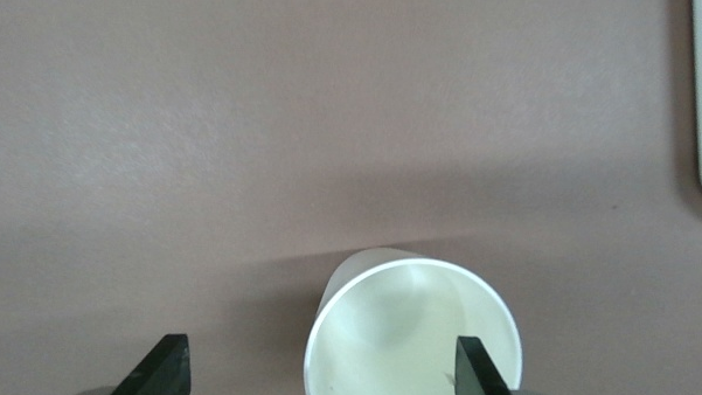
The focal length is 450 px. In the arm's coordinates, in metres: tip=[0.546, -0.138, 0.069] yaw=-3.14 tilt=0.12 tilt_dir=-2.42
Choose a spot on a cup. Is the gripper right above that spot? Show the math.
Cup: pixel (395, 310)
Going straight down, the gripper lands at: (322, 360)
Gap right in the image ≈ 0.040 m
Gap up in the image ≈ -0.003 m
Image right, in the arm's axes = (cos(yaw), sin(yaw)) = (cos(-3.14), sin(-3.14)) = (-1.000, -0.002)
Image up, in the arm's axes = (-sin(yaw), cos(yaw)) = (0.002, -1.000)
Move = gap right × image right + gap up × image up = 0.040 × (-1.000, -0.002) + (-0.003) × (0.002, -1.000) = (-0.040, 0.003) m
Target = tip + move = (0.546, -0.138) + (-0.040, 0.003) = (0.506, -0.135) m
Distance to move = √((-0.040)² + 0.003²) = 0.040 m
Lined up (within 0.02 m)? 0.040 ≥ 0.02, so no
